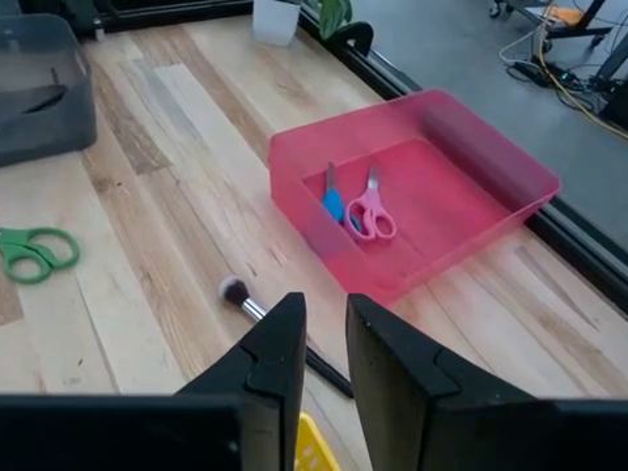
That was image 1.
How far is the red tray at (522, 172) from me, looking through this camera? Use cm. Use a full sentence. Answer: Relative to the camera, the red tray at (522, 172) sits at a depth of 48.3cm.
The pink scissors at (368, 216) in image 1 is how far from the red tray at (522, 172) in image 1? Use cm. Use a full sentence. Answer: As the crow flies, the red tray at (522, 172) in image 1 to the pink scissors at (368, 216) in image 1 is 18.6cm.
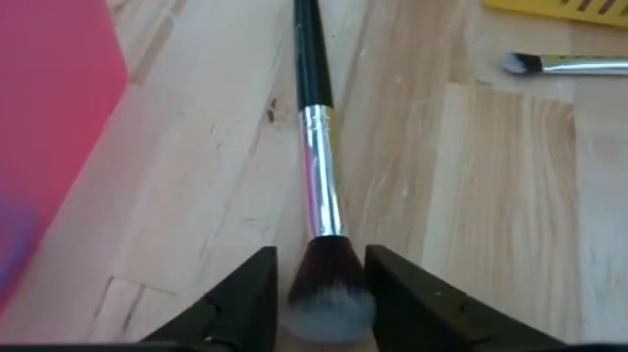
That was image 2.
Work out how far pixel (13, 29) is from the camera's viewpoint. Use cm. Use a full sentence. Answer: The image puts pixel (13, 29) at a depth of 9.4cm.
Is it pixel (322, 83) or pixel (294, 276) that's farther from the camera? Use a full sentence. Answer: Between pixel (322, 83) and pixel (294, 276), the object deeper in the scene is pixel (322, 83).
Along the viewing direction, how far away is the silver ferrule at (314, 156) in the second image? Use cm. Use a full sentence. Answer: The camera sees the silver ferrule at (314, 156) in the second image at a depth of 12.5cm.
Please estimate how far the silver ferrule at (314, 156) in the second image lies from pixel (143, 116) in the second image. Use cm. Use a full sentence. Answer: The Euclidean distance from the silver ferrule at (314, 156) in the second image to pixel (143, 116) in the second image measures 6.9cm.
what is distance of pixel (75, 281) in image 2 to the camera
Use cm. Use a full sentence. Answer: The range from the camera to pixel (75, 281) in image 2 is 11.4cm.
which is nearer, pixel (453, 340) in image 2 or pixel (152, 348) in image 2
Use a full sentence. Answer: Between pixel (453, 340) in image 2 and pixel (152, 348) in image 2, the one more in the foreground is pixel (152, 348) in image 2.
